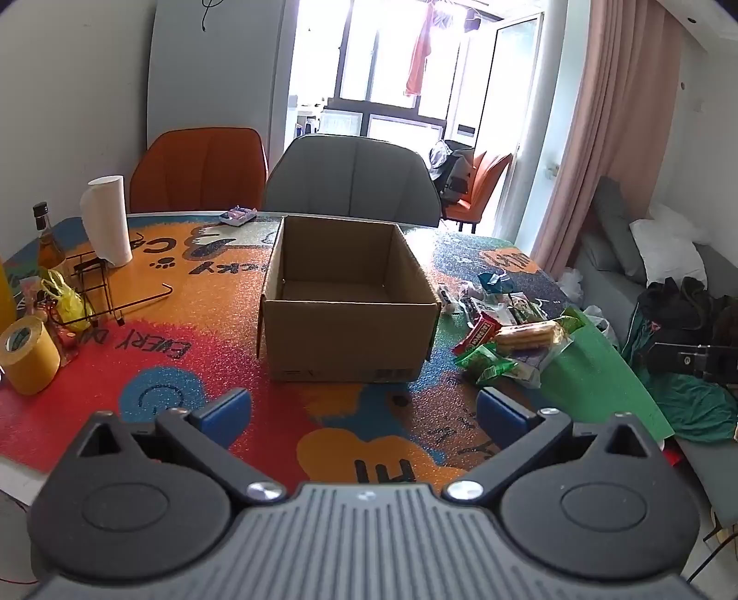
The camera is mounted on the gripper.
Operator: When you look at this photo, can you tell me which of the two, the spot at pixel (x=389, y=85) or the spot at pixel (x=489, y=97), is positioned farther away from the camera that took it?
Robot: The spot at pixel (x=389, y=85).
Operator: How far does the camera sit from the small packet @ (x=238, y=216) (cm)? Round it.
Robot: About 63 centimeters.
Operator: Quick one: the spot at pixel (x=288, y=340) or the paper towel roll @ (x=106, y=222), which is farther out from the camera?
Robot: The paper towel roll @ (x=106, y=222).
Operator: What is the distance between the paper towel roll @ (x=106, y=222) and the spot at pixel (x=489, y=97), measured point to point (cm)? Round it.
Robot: About 268 centimeters.
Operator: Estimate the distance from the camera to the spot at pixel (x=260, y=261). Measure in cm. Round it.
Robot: About 52 centimeters.
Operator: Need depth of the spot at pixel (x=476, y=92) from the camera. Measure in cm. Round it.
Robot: About 247 centimeters.
